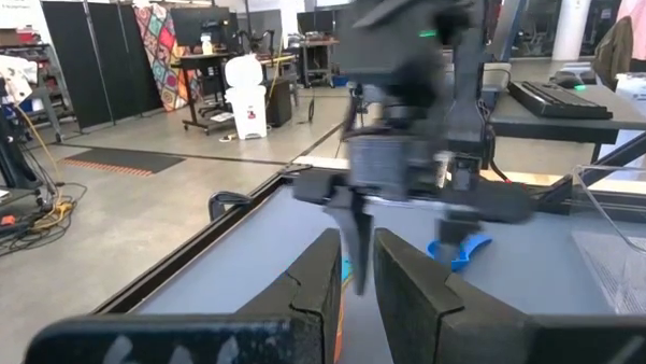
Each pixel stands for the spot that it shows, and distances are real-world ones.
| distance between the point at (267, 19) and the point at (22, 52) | 10.2 ft. |
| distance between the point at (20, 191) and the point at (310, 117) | 10.4 ft. |
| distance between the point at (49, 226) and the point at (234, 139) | 6.9 ft. |
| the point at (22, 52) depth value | 13.8 ft. |
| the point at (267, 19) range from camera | 17.2 ft. |
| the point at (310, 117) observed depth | 15.7 ft. |
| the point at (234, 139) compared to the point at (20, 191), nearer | The point at (20, 191). |
